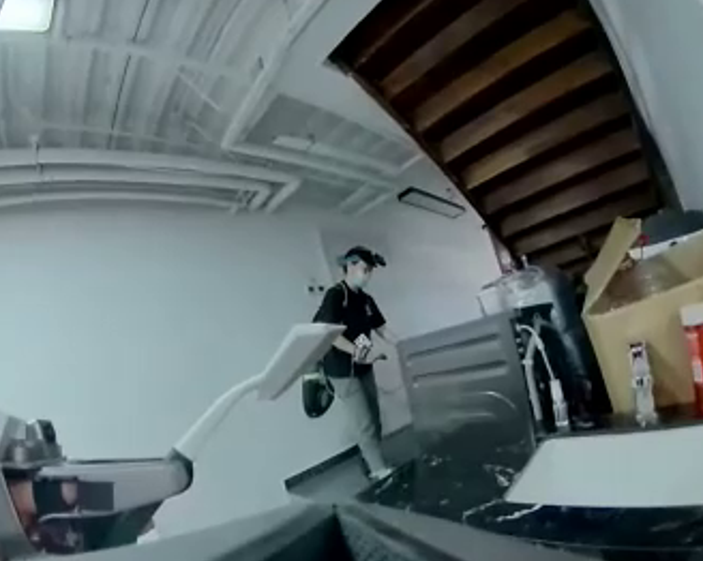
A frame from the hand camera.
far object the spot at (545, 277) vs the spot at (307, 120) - the spot at (307, 120)
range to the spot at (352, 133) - 2.67 m
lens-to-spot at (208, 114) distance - 1.99 m
